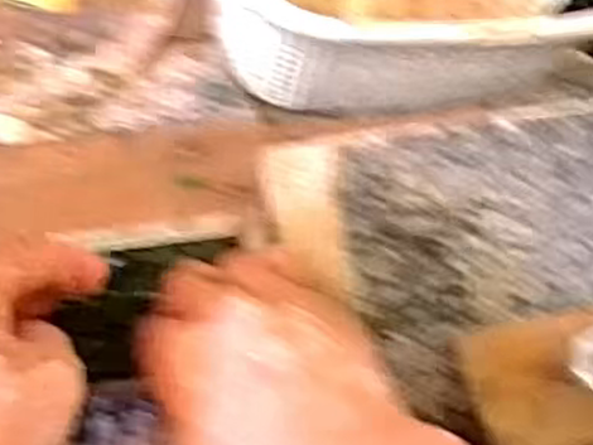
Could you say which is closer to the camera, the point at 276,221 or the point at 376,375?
the point at 376,375

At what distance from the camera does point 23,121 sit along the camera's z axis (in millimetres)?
509

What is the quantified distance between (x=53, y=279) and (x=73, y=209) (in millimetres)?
117

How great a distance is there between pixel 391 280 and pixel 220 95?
0.205 metres

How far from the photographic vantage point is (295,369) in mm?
311

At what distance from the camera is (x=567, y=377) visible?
35.9 centimetres

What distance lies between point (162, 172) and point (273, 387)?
0.182 m

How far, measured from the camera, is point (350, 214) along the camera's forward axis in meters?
0.411

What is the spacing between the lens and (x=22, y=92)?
0.550 m

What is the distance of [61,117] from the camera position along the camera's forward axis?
51.7 centimetres

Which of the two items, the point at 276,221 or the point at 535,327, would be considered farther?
the point at 276,221

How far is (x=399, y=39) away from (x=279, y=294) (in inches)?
7.46

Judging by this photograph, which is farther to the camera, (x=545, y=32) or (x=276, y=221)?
(x=545, y=32)

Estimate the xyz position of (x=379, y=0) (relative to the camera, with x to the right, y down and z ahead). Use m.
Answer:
(0.053, -0.144, 0.607)

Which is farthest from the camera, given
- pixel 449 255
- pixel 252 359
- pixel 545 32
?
pixel 545 32

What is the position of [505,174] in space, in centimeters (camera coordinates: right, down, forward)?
(9.6, -2.2, 43.0)

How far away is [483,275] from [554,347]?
4.9cm

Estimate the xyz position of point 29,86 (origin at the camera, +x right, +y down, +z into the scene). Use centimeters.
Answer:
(-15.1, -7.8, 55.5)

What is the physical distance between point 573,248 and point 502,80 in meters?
0.166

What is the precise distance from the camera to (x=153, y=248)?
0.416 metres

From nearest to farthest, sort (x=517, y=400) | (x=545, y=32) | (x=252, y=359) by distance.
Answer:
1. (x=252, y=359)
2. (x=517, y=400)
3. (x=545, y=32)

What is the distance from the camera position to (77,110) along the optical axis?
0.525 m

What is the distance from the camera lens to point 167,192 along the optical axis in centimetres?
44.9
